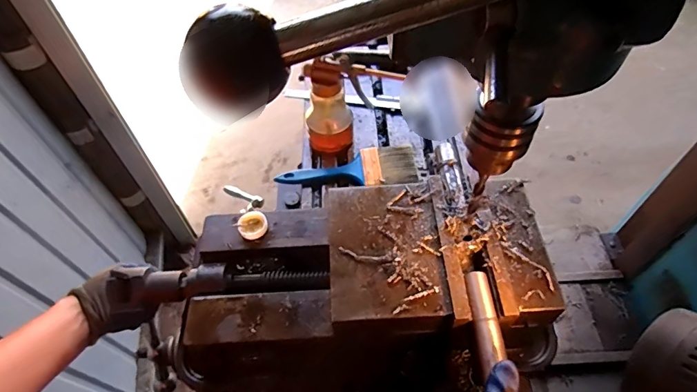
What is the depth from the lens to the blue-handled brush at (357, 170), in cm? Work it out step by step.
Edge pixels: (273, 178), (416, 170)
Physical span parallel to the image plane: about 20.5 cm
Span in pixels = sqrt((416 - 273)^2 + (178 - 170)^2) = 143 px
Focal length: about 440 px
Distance = focal length * physical span / span in pixels = 440 * 20.5 / 143 = 63.1 cm
